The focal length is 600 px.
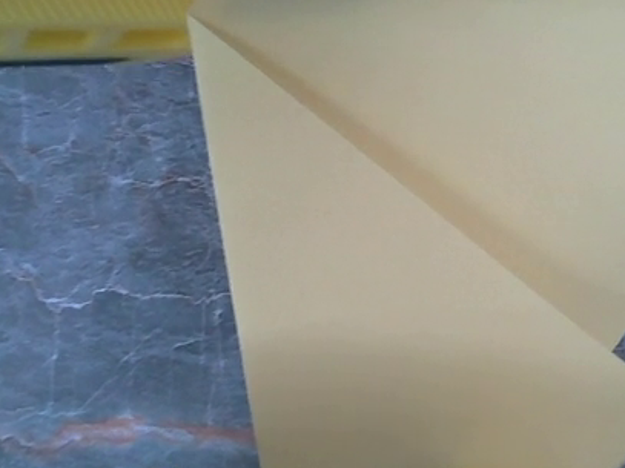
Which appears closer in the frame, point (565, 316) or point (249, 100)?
point (565, 316)

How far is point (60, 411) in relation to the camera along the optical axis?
131 millimetres

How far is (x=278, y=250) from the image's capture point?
0.421 ft

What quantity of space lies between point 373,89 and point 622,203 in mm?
56

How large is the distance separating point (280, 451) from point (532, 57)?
9.7 cm

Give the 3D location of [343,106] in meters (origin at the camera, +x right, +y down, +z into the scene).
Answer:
(0.007, -0.028, 0.133)

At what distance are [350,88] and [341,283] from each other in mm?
43

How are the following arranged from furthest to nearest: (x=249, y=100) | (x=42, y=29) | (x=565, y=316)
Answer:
(x=249, y=100), (x=565, y=316), (x=42, y=29)

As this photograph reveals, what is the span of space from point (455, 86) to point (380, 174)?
0.02 metres

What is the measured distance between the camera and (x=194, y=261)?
0.13 meters

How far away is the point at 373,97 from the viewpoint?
0.13 m

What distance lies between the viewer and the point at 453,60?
0.427ft

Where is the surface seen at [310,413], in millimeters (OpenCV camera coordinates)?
(0, 37, 120)

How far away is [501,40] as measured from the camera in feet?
0.42

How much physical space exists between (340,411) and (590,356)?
0.163ft

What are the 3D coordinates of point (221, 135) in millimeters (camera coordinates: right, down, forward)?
(-20, -22, 135)

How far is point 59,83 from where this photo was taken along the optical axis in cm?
15.2

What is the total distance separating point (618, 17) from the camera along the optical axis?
12.6 centimetres

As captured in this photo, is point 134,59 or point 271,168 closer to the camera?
point 134,59

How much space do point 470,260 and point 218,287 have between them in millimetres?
54

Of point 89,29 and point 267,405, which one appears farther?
point 267,405

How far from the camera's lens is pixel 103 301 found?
0.444ft

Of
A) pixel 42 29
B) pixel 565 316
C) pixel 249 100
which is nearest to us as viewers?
pixel 42 29
